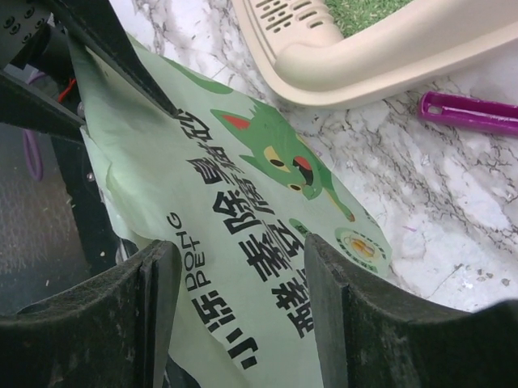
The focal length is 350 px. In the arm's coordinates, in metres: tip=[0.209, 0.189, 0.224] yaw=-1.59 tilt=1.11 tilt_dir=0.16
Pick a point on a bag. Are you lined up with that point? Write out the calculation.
Bag: pixel (218, 185)
Where the gripper would land if lowered straight down: (259, 243)
Offset right in the image ≈ -0.021 m
Offset up in the image ≈ 0.031 m
Image right, in the arm's axes = (cos(yaw), sin(yaw)) = (cos(-1.59), sin(-1.59)) = (-0.019, -1.000)
Image up, in the arm's axes = (-sin(yaw), cos(yaw)) = (1.000, -0.019)
Move = offset right × image right + offset up × image up = -0.021 × (-0.019, -1.000) + 0.031 × (1.000, -0.019) = (0.031, 0.020) m
New position = tip + move = (0.209, 0.189) + (0.031, 0.020) = (0.240, 0.209) m
Distance to move = √(0.031² + 0.020²) = 0.037 m
Lined up (within 0.02 m)? 0.037 ≥ 0.02, so no
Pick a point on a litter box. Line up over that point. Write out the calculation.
Litter box: pixel (327, 70)
Where the gripper would land if lowered straight down: (259, 243)
Offset right in the image ≈ 0.024 m
Offset up in the image ≈ 0.138 m
Image right, in the arm's axes = (cos(yaw), sin(yaw)) = (cos(-1.59), sin(-1.59)) = (-0.019, -1.000)
Image up, in the arm's axes = (-sin(yaw), cos(yaw)) = (1.000, -0.019)
Move = offset right × image right + offset up × image up = 0.024 × (-0.019, -1.000) + 0.138 × (1.000, -0.019) = (0.138, -0.027) m
New position = tip + move = (0.209, 0.189) + (0.138, -0.027) = (0.347, 0.162) m
Distance to move = √(0.138² + (-0.027)²) = 0.141 m
Already lined up (within 0.02 m)? 0.141 ≥ 0.02, so no
